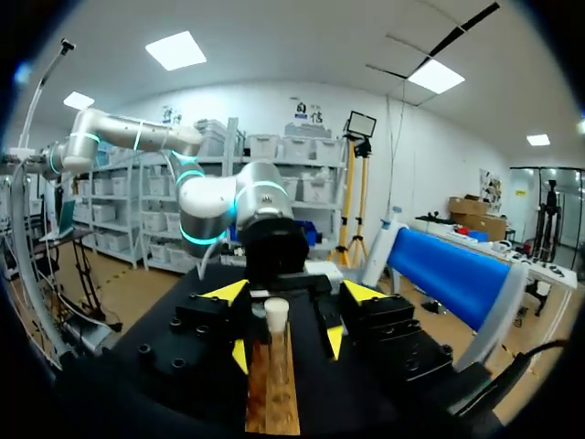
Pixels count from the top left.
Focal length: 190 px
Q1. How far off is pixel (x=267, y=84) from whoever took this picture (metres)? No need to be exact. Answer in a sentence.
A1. In camera coordinates, pixel (x=267, y=84) has a depth of 2.19 m.

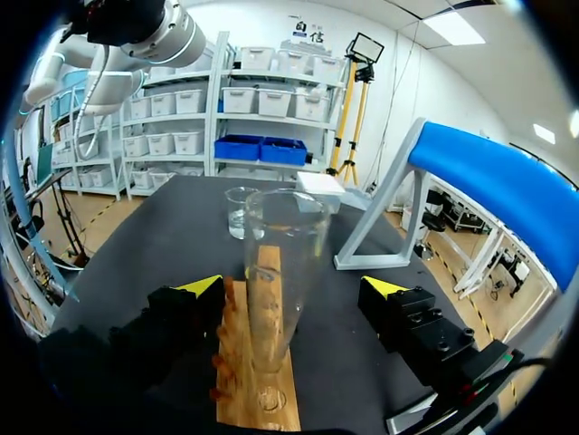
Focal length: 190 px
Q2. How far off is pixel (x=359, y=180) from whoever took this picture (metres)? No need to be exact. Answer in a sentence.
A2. In camera coordinates, pixel (x=359, y=180) has a depth of 2.44 m.

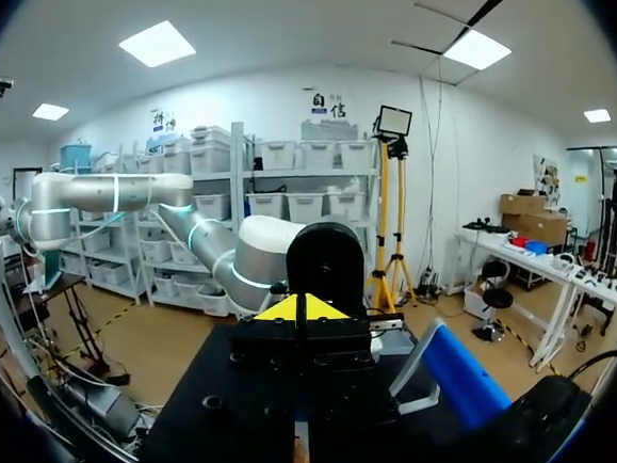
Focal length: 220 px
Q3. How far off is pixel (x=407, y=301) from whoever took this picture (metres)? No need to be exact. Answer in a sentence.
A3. In camera coordinates, pixel (x=407, y=301) has a depth of 2.24 m.

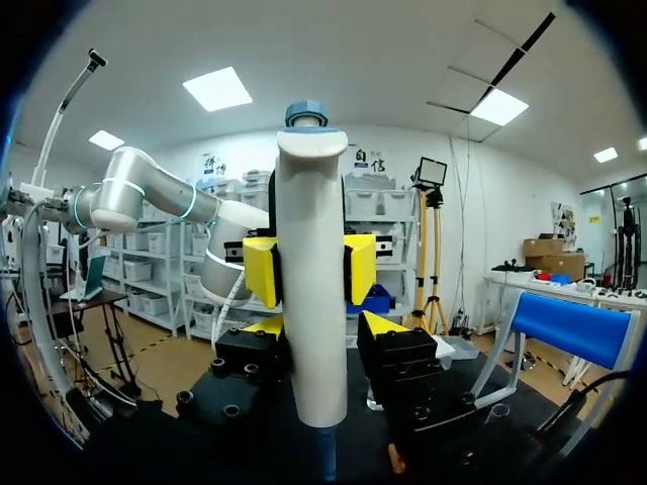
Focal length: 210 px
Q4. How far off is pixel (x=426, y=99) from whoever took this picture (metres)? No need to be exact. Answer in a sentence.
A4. In camera coordinates, pixel (x=426, y=99) has a depth of 1.75 m.

